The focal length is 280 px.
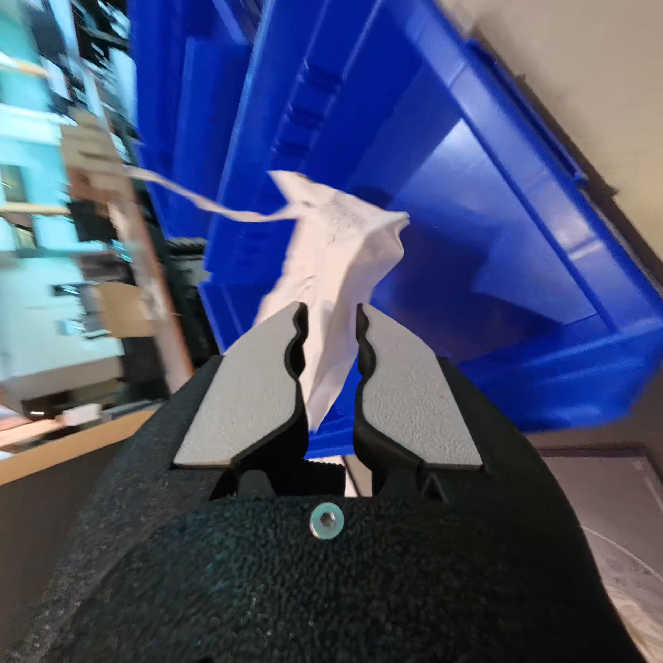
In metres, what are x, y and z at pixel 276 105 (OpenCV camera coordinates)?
(-0.035, -0.142, 0.175)

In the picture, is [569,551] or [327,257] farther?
[327,257]

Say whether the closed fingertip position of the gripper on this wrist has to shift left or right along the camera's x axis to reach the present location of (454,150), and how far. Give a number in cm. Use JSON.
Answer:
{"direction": "right", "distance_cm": 7.9}

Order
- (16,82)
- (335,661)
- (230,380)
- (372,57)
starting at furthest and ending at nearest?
(16,82) > (372,57) > (230,380) > (335,661)

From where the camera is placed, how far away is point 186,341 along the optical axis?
162.0 centimetres

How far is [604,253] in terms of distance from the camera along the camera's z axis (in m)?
0.10

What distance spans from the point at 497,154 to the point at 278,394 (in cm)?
13.2

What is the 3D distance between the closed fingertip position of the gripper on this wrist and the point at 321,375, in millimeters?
35

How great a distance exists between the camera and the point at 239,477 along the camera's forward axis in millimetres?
62

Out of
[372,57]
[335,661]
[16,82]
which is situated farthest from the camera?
[16,82]

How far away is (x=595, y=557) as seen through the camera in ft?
0.53

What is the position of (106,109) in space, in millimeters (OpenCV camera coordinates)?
(-1621, -1599, 2008)

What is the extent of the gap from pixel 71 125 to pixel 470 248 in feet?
10.06

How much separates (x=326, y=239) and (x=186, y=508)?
0.13 metres

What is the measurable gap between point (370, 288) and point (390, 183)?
4.59 inches

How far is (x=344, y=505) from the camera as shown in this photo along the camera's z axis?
51mm

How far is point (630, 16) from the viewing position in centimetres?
11.5

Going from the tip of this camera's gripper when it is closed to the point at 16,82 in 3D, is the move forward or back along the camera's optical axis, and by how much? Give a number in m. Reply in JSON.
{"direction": "forward", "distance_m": 4.007}

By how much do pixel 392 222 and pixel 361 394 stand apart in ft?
0.31

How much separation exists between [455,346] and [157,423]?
19.0 centimetres

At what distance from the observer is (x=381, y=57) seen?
16.8 centimetres

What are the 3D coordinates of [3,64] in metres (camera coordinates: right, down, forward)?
(-4.706, -3.835, 3.988)

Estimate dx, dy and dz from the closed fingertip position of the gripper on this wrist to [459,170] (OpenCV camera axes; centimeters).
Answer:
(8.2, -9.1, 3.4)

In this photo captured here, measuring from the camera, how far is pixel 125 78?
405.5 centimetres

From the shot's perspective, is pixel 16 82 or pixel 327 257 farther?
pixel 16 82

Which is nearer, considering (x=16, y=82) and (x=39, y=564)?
(x=39, y=564)

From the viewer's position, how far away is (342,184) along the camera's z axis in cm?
25.2
